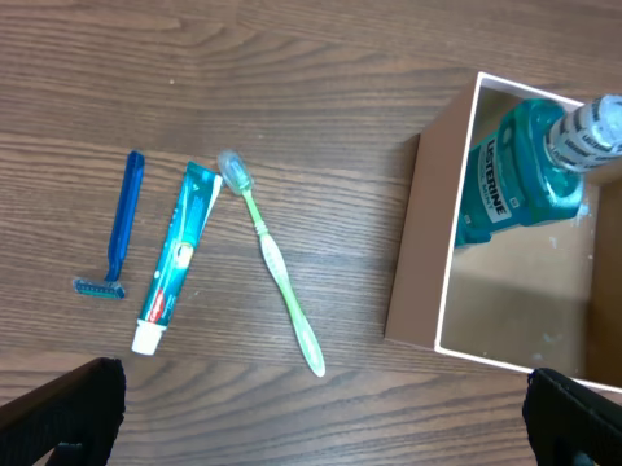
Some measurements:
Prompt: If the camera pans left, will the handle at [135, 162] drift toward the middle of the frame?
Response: yes

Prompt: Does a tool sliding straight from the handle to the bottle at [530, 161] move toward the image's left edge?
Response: no

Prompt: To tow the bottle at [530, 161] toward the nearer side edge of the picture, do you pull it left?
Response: no

